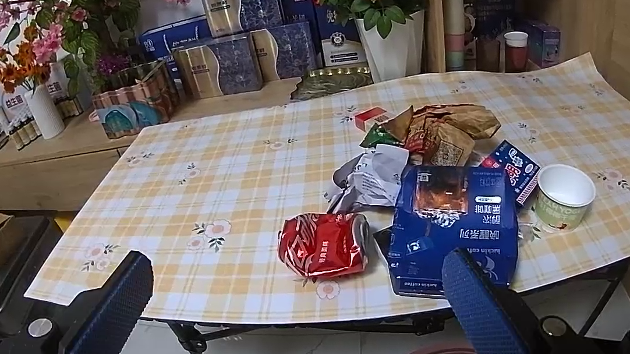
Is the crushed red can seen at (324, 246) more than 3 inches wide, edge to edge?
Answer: Yes
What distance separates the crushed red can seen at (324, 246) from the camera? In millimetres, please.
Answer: That's 389 millimetres.
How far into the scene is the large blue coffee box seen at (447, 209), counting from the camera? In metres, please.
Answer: Somewhere near 0.375 metres.
